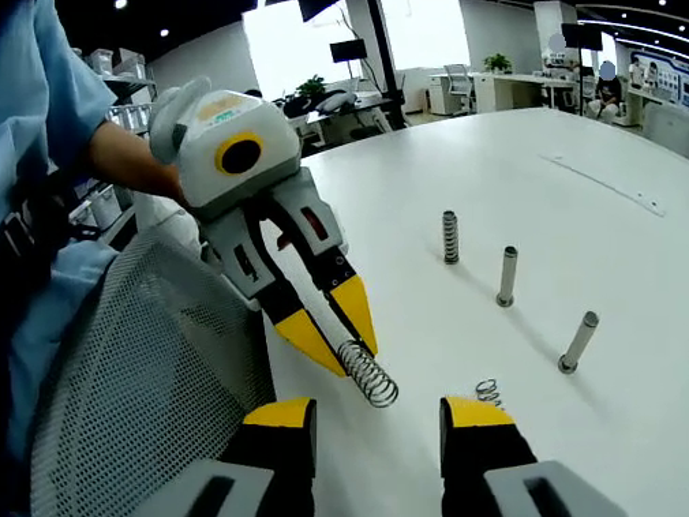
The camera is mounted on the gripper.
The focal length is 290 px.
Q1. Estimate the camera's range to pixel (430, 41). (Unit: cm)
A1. 362.7 centimetres.

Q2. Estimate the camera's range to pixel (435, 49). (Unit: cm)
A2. 371.5 centimetres.

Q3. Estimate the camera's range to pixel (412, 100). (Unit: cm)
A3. 423.6 centimetres.

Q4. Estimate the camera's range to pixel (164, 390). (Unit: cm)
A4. 17.5 centimetres.

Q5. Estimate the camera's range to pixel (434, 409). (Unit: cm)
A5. 17.5 centimetres.

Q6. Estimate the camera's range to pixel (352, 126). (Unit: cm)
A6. 264.4 centimetres.

